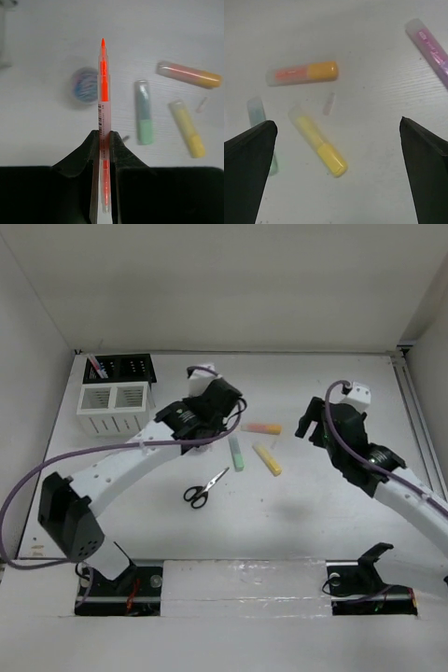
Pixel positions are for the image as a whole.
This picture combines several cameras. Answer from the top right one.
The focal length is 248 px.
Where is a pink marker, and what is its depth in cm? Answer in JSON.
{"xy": [437, 57], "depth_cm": 31.8}
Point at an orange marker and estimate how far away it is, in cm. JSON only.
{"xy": [304, 73], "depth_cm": 36.5}
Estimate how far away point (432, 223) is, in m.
0.09
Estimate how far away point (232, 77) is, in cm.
41.8
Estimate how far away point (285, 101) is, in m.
0.38
